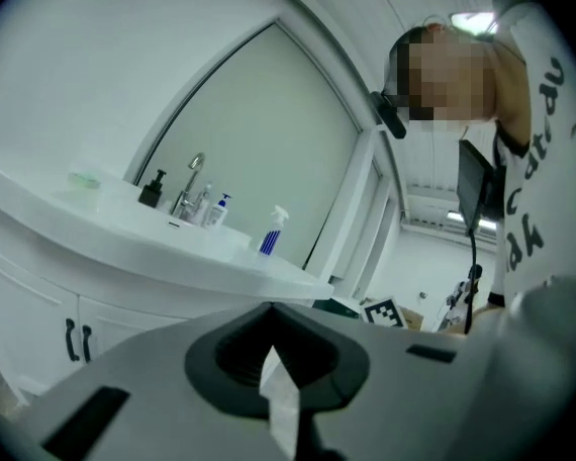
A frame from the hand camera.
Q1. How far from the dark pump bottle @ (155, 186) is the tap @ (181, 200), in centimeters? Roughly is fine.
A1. 11

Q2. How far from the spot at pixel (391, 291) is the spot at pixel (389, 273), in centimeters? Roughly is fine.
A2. 46

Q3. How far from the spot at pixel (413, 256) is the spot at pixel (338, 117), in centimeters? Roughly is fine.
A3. 372

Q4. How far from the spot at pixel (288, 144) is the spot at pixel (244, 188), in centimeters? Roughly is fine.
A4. 50

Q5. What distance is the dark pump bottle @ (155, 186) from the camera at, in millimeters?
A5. 419

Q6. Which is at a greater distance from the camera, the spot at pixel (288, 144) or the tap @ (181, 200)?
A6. spot at pixel (288, 144)

